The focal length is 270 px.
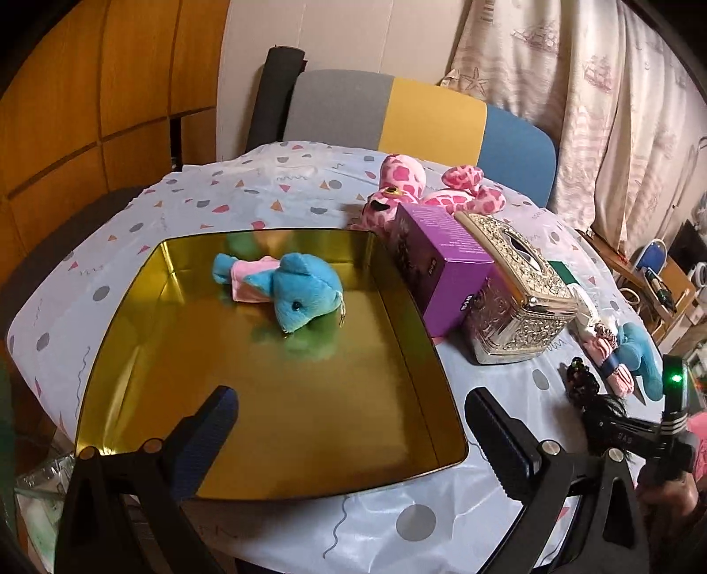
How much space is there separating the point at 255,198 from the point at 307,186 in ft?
0.43

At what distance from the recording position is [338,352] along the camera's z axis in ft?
0.84

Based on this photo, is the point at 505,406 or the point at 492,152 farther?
the point at 492,152

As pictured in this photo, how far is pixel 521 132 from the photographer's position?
2.478ft

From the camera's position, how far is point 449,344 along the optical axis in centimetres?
28.6

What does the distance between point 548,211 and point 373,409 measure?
1100mm

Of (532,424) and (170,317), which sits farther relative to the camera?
(170,317)

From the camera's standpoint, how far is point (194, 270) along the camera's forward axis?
311mm

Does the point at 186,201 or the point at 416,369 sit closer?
the point at 416,369

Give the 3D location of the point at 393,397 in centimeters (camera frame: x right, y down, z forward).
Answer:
(3.8, 7.8, 22.8)

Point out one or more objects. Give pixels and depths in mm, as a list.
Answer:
- bench (337, 107): 819 mm
- blue plush toy (301, 295): 237 mm
- gold tin (133, 309): 213 mm

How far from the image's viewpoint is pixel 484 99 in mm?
820

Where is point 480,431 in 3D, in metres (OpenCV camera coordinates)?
(0.051, 0.049, 0.091)

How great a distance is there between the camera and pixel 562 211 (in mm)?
872

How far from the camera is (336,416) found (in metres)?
0.21

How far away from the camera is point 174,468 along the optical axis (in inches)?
2.16

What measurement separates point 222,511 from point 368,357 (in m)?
0.19

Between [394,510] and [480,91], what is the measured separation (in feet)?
4.54
